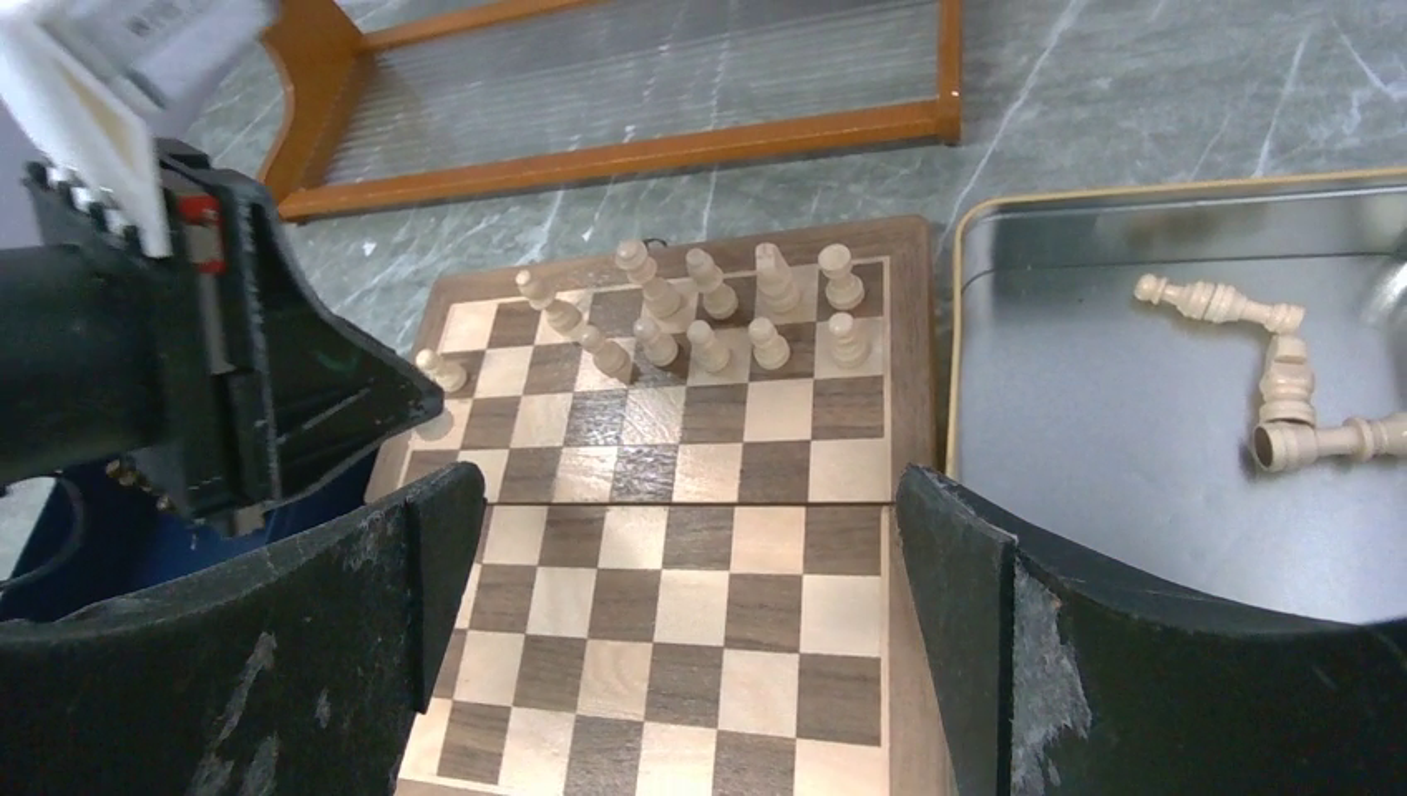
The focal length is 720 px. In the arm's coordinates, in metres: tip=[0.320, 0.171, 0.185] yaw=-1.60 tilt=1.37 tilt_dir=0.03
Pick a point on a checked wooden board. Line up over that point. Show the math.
Checked wooden board: pixel (686, 655)
Going straight down, the gripper lands at: (827, 621)
Error right in the image ~ -0.059 m
Error up in the image ~ -0.010 m
Image right, in the arm's axes = (cos(yaw), sin(yaw)) = (cos(-1.60), sin(-1.60)) = (-0.029, -1.000)
Image up, in the arm's axes = (-sin(yaw), cos(yaw)) = (1.000, -0.029)
Move = error right * image right + error up * image up = -0.059 * (-0.029, -1.000) + (-0.010) * (1.000, -0.029) = (-0.008, 0.059) m
Target = tip + move = (0.320, 0.171) + (-0.008, 0.059) = (0.312, 0.230) m
Distance to move = sqrt((-0.008)**2 + 0.059**2) = 0.060 m
Already lined up (within 0.02 m)? 0.060 >= 0.02, so no
